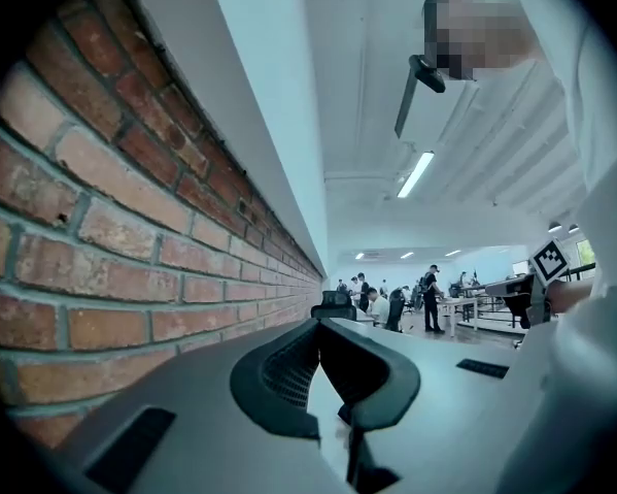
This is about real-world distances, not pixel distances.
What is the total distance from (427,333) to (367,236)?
2.60 metres

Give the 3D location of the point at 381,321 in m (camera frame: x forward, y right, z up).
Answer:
(2.166, 1.130, -1.166)

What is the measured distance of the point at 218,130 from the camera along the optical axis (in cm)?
24.0

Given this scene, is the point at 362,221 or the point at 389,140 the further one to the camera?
the point at 362,221

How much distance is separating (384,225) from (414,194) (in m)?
0.99

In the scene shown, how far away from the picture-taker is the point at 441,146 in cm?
142.4

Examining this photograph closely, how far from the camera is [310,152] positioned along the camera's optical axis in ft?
2.52

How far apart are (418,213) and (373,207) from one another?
3.773 ft

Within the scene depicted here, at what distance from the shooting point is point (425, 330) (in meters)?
2.85

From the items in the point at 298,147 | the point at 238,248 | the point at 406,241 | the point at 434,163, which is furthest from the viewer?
the point at 406,241

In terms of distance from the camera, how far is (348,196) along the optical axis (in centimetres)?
308.1

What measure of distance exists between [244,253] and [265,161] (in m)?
0.25

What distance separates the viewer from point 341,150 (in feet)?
6.63

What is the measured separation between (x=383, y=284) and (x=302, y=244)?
4018 millimetres

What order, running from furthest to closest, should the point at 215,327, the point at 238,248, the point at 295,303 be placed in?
the point at 295,303 → the point at 238,248 → the point at 215,327

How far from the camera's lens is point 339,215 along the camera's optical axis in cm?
353.2

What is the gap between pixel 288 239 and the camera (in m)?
0.88

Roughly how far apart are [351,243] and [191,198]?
331.2 cm

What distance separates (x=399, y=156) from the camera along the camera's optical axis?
192.4cm

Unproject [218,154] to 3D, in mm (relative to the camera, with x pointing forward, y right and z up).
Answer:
(295, -204, 208)

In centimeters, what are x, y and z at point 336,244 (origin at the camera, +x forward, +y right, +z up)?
(338.1, 61.0, 4.4)

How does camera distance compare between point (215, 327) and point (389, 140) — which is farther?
point (389, 140)
